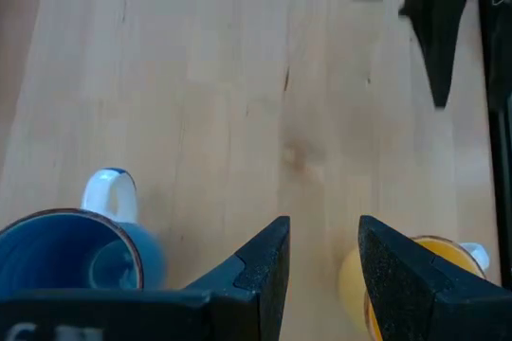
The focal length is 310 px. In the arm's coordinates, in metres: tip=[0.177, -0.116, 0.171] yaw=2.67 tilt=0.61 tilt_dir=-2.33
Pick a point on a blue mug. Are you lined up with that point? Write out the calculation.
Blue mug: at (69, 255)
Spot straight below the gripper: (268, 240)
Offset right in the image ≈ -0.147 m
Offset up in the image ≈ -0.013 m
Image right, in the arm's axes = (cos(yaw), sin(yaw)) = (cos(2.67), sin(2.67)) = (-0.891, 0.454)
Image up, in the arm's axes = (-sin(yaw), cos(yaw)) = (-0.454, -0.891)
Move = offset right · image right + offset up · image up = -0.147 · (-0.891, 0.454) + (-0.013) · (-0.454, -0.891) = (0.137, -0.055) m
Goal = tip + move = (0.177, -0.116) + (0.137, -0.055) = (0.314, -0.171) m
Length of the move = √(0.137² + (-0.055)²) = 0.148 m
Lined up (within 0.02 m)? 0.148 ≥ 0.02, so no
